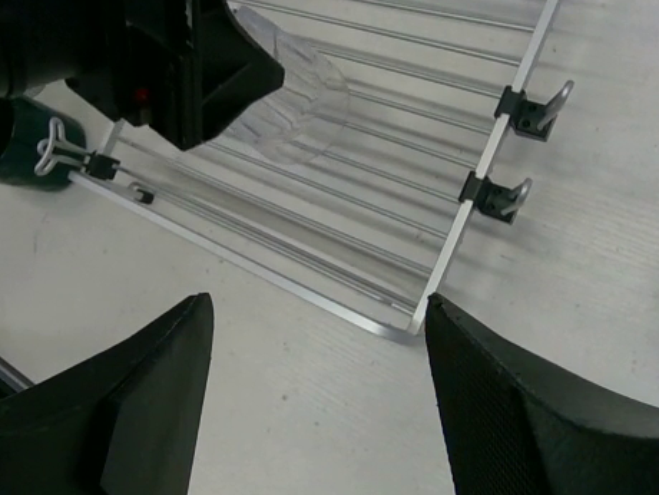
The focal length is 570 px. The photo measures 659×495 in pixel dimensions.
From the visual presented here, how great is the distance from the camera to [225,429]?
1.494 ft

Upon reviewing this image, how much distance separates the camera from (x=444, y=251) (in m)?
0.33

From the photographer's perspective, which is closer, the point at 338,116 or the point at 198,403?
the point at 198,403

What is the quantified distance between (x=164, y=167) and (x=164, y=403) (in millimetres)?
442

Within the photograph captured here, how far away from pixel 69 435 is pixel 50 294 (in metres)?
0.55

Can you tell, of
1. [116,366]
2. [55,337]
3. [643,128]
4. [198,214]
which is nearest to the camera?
[116,366]

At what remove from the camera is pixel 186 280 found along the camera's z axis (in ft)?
1.60

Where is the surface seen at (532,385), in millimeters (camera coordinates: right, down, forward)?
(29, 20, 83)

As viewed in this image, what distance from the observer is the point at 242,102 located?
29.3 cm

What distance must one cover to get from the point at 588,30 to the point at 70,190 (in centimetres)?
48.3

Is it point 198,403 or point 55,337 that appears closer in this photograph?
point 198,403

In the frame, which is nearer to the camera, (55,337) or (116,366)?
(116,366)

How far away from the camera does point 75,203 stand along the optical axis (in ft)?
1.83

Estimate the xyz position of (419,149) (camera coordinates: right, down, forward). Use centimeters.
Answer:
(6.6, -7.2, 41.4)

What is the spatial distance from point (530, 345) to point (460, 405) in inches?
11.19

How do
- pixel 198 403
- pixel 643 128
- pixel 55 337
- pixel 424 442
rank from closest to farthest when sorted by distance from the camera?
pixel 198 403, pixel 643 128, pixel 424 442, pixel 55 337

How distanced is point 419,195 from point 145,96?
21.8 cm

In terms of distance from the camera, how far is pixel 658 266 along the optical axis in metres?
0.34

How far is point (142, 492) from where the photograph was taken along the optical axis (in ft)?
0.30

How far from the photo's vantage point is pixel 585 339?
0.36m

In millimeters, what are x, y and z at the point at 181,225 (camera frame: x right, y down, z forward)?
(-123, -18, 464)

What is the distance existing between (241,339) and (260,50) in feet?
0.82

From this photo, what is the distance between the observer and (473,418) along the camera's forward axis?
9.8 cm
